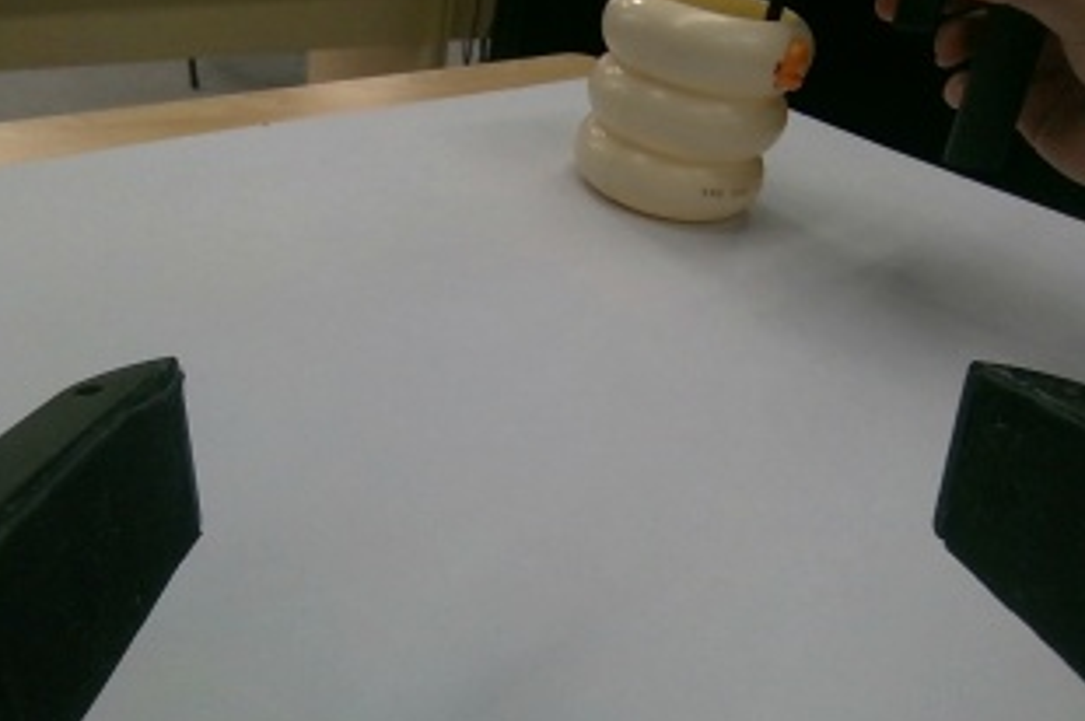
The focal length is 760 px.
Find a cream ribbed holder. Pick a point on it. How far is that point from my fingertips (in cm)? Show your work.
Where the fingertips would meet: at (554, 391), depth ≈ 11.2 cm
Cream ribbed holder: at (687, 99), depth ≈ 35.5 cm
Forward = object depth − fingertip depth = 35.5 − 11.2 = 24.3 cm
Right of the fingertips ≈ 8.4 cm
Down from the fingertips ≈ -13.3 cm
Total distance = √(forward² + right² + down²) = √(24.3² + 8.4² + (-13.3)²) = 28.9 cm
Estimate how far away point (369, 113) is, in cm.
44.8
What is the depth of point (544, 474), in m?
0.235
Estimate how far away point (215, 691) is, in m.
0.166
